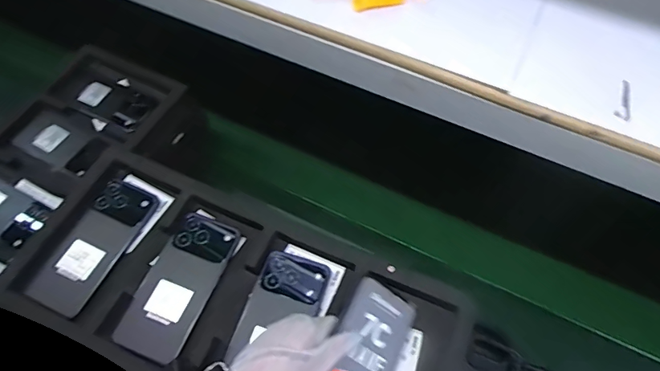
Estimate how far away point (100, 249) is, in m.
0.509
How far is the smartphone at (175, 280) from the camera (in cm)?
49.5
